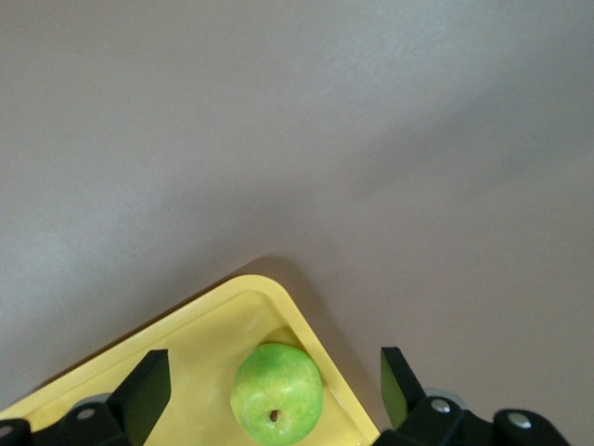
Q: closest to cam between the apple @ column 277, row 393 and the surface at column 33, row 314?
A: the apple @ column 277, row 393
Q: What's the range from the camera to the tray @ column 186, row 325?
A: 0.345 m
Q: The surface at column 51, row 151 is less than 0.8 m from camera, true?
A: yes
